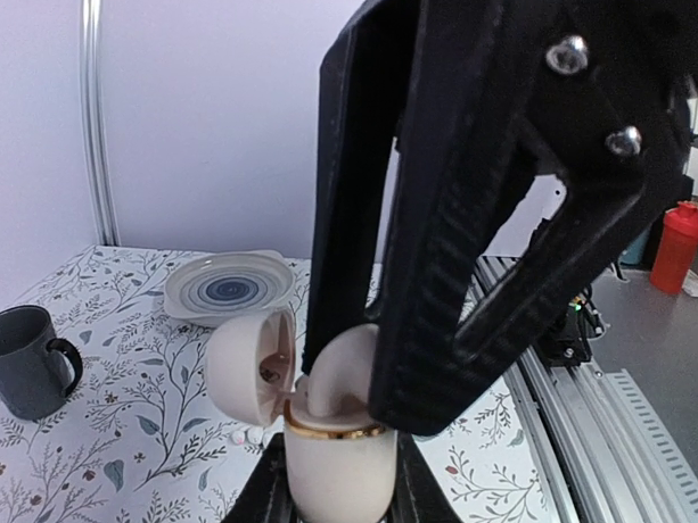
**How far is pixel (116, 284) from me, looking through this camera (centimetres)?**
Looks like 53 cm.

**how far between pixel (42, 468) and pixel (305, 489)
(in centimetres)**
Best guess: 34 cm.

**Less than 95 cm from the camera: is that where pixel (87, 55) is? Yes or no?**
yes

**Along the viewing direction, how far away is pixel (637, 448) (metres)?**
0.28 m from the camera.

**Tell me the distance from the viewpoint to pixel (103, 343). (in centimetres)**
The camera is 40 cm from pixel (103, 343).

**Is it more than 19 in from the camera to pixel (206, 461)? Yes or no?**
no

